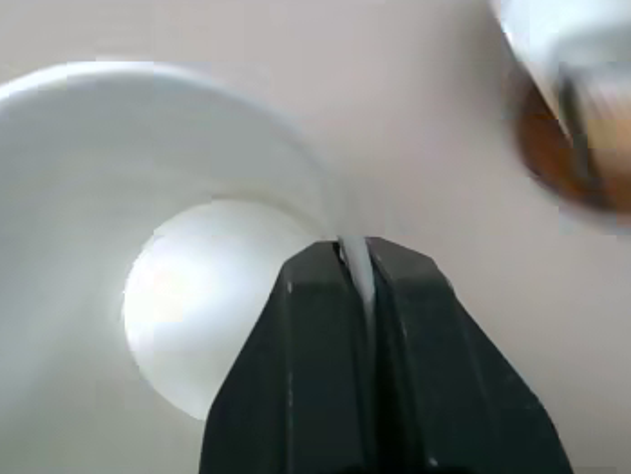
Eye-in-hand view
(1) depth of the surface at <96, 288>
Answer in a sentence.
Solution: The range from the camera to the surface at <96, 288> is 148 mm.
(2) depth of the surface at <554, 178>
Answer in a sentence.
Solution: The range from the camera to the surface at <554, 178> is 286 mm.
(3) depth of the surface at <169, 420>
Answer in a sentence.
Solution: The range from the camera to the surface at <169, 420> is 152 mm.
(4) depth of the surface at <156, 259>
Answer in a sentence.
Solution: The range from the camera to the surface at <156, 259> is 153 mm.
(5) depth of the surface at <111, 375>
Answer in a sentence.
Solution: The range from the camera to the surface at <111, 375> is 150 mm.
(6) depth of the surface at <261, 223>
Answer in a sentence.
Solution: The range from the camera to the surface at <261, 223> is 147 mm.
